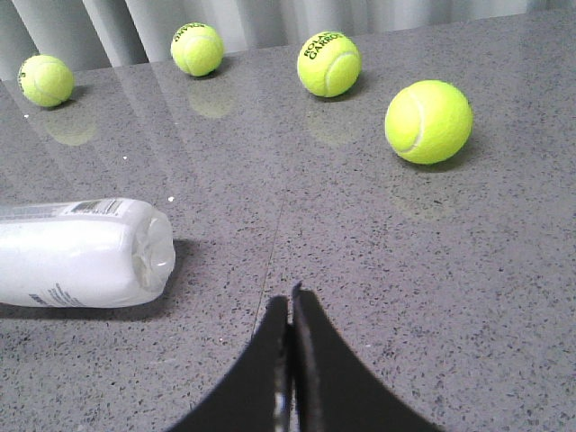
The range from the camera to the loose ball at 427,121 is 0.334 m.
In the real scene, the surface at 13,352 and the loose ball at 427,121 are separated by 0.334 m, point to point.
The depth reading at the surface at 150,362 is 0.277 m.
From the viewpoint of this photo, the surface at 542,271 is 0.275 m away.
